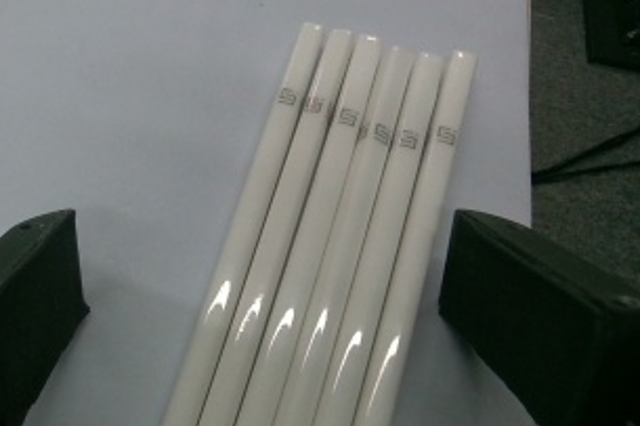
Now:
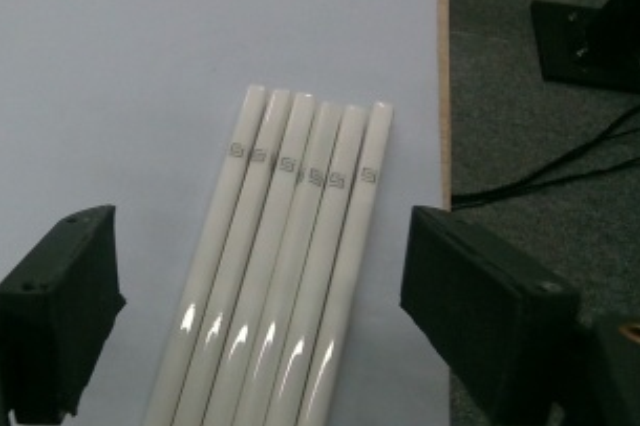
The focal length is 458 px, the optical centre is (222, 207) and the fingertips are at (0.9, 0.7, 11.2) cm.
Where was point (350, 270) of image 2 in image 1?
[421, 245]
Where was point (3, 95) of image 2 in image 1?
[13, 25]
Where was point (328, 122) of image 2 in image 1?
[397, 71]
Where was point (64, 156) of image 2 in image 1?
[77, 99]
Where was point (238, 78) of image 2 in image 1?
[289, 15]
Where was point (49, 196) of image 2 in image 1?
[58, 143]
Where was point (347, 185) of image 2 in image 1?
[419, 146]
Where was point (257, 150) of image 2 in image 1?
[311, 98]
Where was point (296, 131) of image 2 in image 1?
[359, 79]
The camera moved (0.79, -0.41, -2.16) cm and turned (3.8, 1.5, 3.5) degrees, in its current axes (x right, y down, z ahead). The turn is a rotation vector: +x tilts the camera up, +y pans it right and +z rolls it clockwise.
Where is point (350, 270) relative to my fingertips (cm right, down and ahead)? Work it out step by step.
Same point in image 1: (421, 245)
Lens distortion: small
Without the rotation = (421, 245) rotated by (-3.8, -1.5, -3.5) degrees = (411, 263)
Disparity in x = 411 − 350 = 61 px
Pixels from centre = 411 − 222 = 189 px
Depth = (focal length × move right − pixels from centre × move ahead) / disparity = (458 × 0.79 − 189 × (-2.16)) / 61 = (361.82 − (-408.24)) / 61 = 770.06 / 61 = 12.6 cm
Right of the camera = (x − centre x) × depth / focal length = (350 − 222) × 12.6 / 458 = 3.5 cm
Down from the camera = (y − centre y) × depth / focal length = (270 − 207) × 12.6 / 458 = 1.7 cm
From the fingertips = (right, down, depth) − fingertips = (3.5, 1.7, 12.6) − (0.9, 0.7, 11.2) = (2.6, 1.0, 1.4) cm
Between the fingers? maybe
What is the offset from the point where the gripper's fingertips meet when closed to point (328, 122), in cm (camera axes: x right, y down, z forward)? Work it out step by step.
Same point in image 1: (397, 71)
Lens distortion: small
Without the rotation = (397, 71) rotated by (-3.8, -1.5, -3.5) degrees = (373, 95)
Disparity in x = 373 − 328 = 45 px
Pixels from centre = 373 − 222 = 151 px
Depth = (focal length × move right − pixels from centre × move ahead) / disparity = (458 × 0.79 − 151 × (-2.16)) / 45 = (361.82 − (-326.16)) / 45 = 687.98 / 45 = 15.3 cm
Right of the camera = (x − centre x) × depth / focal length = (328 − 222) × 15.3 / 458 = 3.5 cm
Down from the camera = (y − centre y) × depth / focal length = (122 − 207) × 15.3 / 458 = -2.8 cm
From the fingertips = (right, down, depth) − fingertips = (3.5, -2.8, 15.3) − (0.9, 0.7, 11.2) = (2.6, -3.5, 4.1) cm
Between the fingers? no
